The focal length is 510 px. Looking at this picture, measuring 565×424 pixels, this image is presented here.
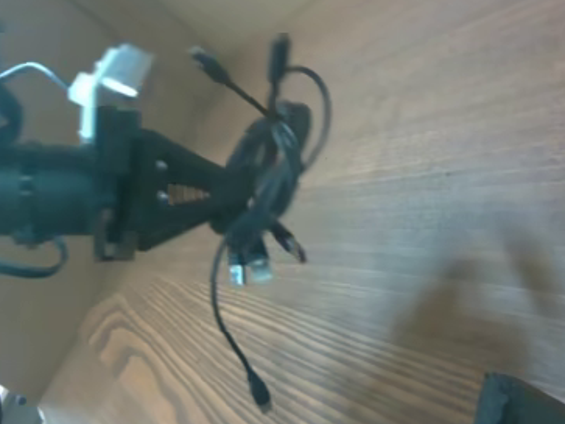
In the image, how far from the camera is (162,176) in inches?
12.04

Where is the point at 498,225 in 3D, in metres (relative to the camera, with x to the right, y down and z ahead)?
(0.123, 0.008, 0.298)

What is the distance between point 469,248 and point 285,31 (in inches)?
24.86

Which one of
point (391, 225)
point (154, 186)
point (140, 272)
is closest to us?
point (154, 186)

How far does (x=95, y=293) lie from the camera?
92.5cm

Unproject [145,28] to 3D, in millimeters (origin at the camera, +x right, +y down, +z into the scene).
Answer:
(-277, -369, 1000)

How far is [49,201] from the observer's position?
27.1 cm

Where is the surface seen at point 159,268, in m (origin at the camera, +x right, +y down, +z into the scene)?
(-0.179, 0.083, 0.722)

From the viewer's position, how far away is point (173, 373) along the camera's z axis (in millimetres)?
519

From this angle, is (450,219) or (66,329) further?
(66,329)

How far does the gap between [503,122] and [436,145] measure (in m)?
0.052

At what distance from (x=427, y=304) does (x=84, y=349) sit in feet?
2.224

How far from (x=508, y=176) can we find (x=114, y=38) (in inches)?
34.42

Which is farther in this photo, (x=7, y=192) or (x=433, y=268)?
(x=433, y=268)

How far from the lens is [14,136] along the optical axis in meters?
0.281

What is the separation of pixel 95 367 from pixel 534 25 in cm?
68.4

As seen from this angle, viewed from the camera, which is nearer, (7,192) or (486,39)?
(7,192)

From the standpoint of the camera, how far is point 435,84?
419 millimetres

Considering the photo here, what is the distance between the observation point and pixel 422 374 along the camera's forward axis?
0.929 feet

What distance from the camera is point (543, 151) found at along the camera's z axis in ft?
0.981

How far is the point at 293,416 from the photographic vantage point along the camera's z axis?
34.5 cm

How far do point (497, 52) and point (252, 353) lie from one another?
300 mm

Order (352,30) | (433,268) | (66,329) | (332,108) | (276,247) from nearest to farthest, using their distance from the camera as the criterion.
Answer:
(433,268)
(276,247)
(332,108)
(352,30)
(66,329)
